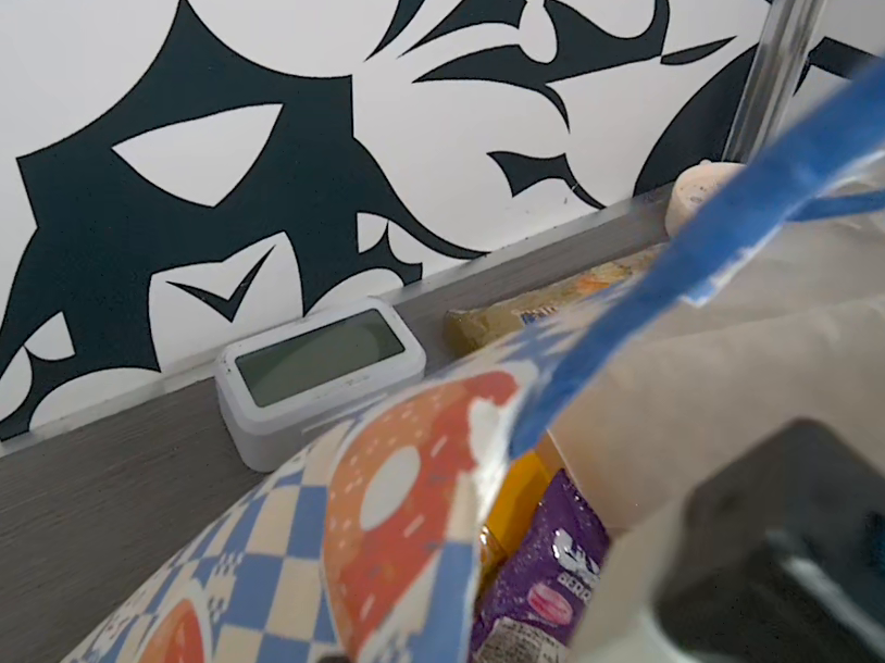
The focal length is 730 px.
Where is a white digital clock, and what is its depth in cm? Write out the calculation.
Location: (304, 371)
Opposite edges: (225, 423), (397, 316)
Apparent span = sqrt((397 - 225)^2 + (423 - 316)^2) = 203 px
True span ≈ 14.2 cm
Distance from the camera = focal length * true span / apparent span = 730 * 14.2 / 203 = 51.1 cm
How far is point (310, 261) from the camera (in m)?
0.606
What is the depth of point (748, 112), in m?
0.815
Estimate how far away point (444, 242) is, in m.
0.679
